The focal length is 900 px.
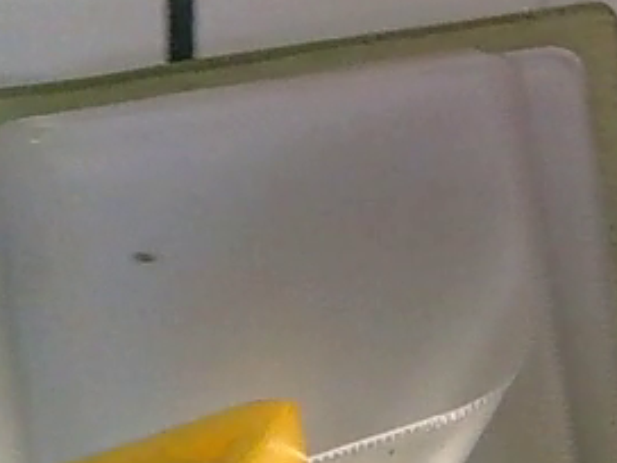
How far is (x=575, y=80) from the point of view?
0.117m

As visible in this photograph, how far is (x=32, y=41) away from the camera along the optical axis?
12.5 cm

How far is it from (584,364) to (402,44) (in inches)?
1.94

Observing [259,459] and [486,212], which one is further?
[486,212]

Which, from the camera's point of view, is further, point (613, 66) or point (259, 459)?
point (613, 66)

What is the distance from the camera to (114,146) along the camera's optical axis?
12.2cm

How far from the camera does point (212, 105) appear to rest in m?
0.123

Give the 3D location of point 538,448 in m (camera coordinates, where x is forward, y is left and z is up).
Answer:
(0.119, -0.030, -0.028)

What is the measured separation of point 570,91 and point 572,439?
0.046m

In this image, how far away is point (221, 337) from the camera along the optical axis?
0.405 ft

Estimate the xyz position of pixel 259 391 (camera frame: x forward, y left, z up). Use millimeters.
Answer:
(123, 6, -21)

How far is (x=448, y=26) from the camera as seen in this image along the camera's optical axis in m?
0.119

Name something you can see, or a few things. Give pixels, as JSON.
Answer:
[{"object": "clear plastic pocket", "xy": [286, 221]}]

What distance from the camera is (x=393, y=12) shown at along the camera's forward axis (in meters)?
0.120

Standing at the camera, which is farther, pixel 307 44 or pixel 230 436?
pixel 307 44

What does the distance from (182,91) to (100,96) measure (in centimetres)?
1.1

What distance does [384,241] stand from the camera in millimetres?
121

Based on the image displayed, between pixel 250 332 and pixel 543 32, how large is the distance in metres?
0.056
